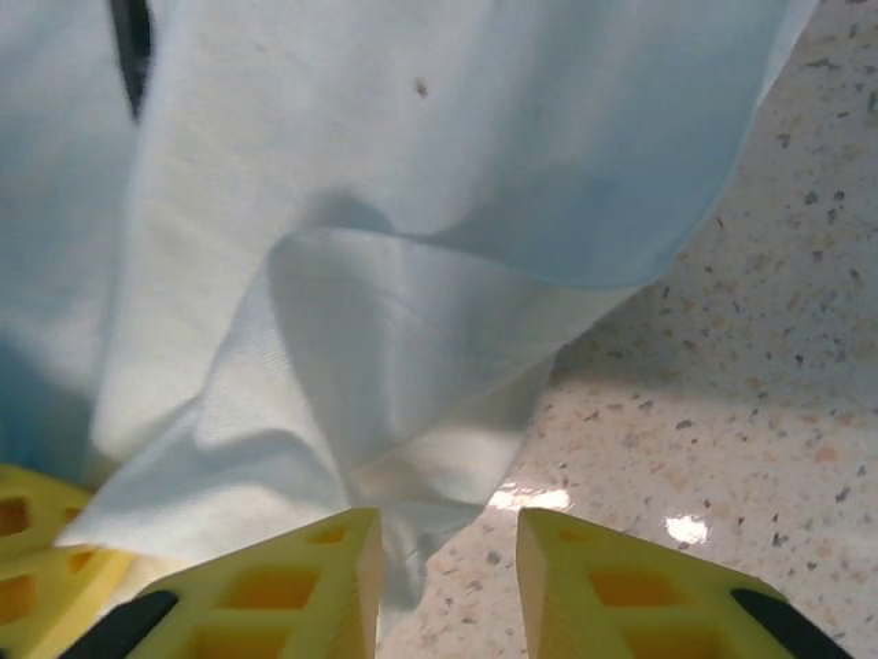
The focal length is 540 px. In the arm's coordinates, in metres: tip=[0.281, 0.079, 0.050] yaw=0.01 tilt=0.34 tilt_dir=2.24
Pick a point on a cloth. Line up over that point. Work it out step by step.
Cloth: pixel (299, 288)
Going straight down, the gripper lands at: (473, 472)
Gap right in the picture ~ -0.039 m
Gap up in the picture ~ 0.039 m
Picture right, in the arm's axes = (cos(yaw), sin(yaw)) = (cos(0.01), sin(0.01)) = (1.000, 0.010)
Picture up, in the arm's axes = (-sin(yaw), cos(yaw)) = (-0.010, 1.000)
Move = gap right * picture right + gap up * picture up = -0.039 * (1.000, 0.010) + 0.039 * (-0.010, 1.000) = (-0.039, 0.039) m
Target = tip + move = (0.281, 0.079) + (-0.039, 0.039) = (0.242, 0.118) m
Distance to move = sqrt((-0.039)**2 + 0.039**2) = 0.055 m
Lined up before moving (within 0.02 m)? 0.055 >= 0.02, so no
